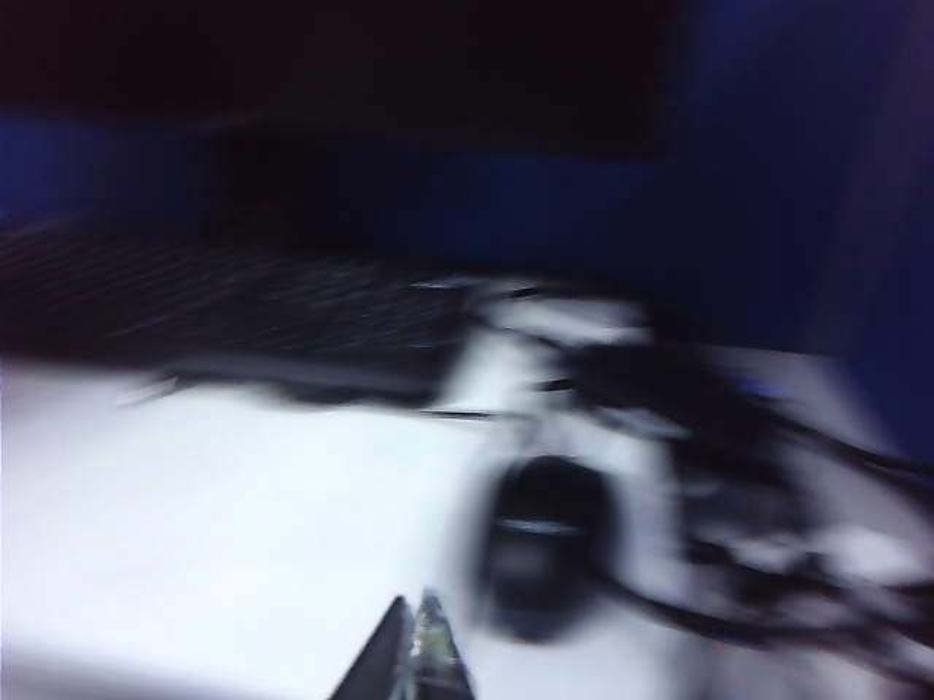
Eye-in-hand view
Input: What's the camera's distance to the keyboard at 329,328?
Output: Approximately 452 millimeters.
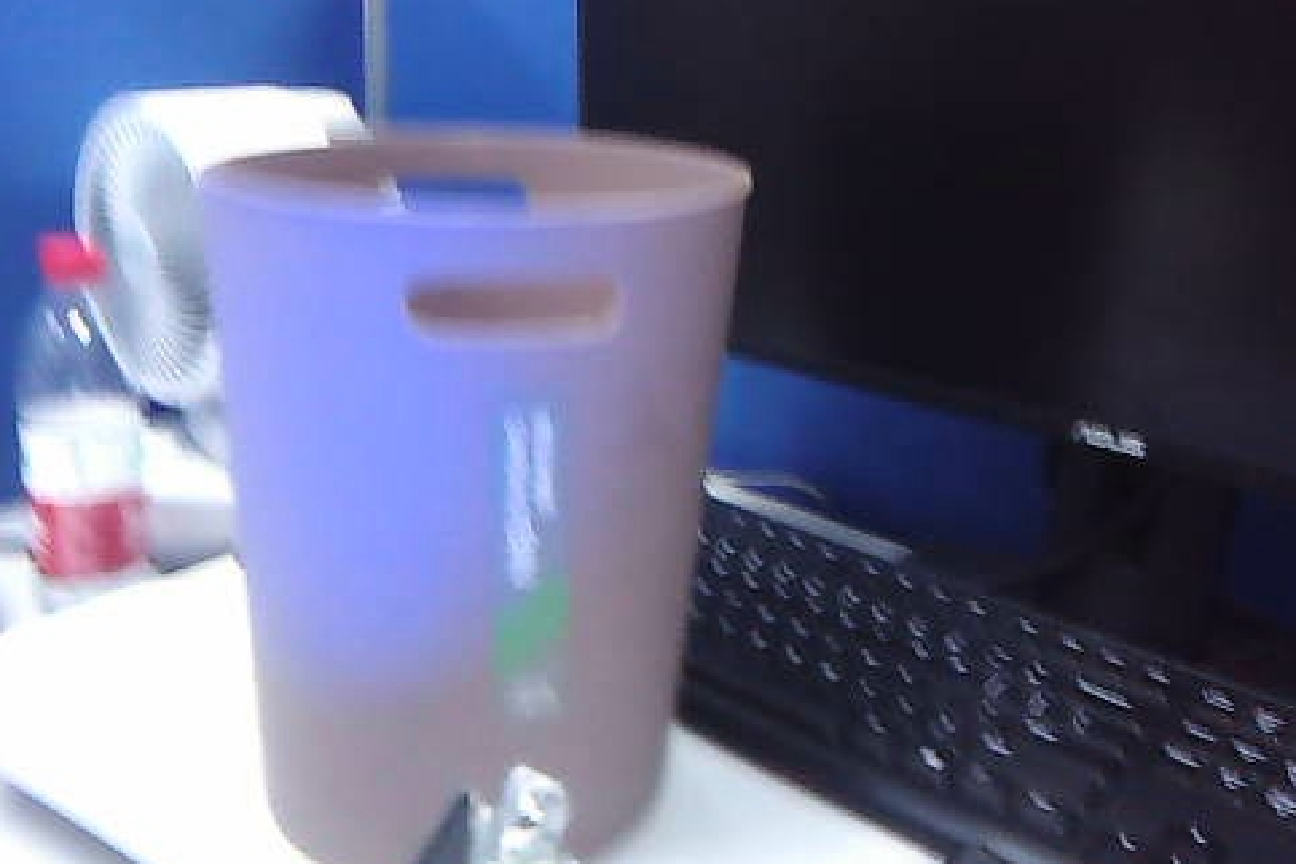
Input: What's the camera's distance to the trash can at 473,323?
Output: Approximately 364 millimeters.
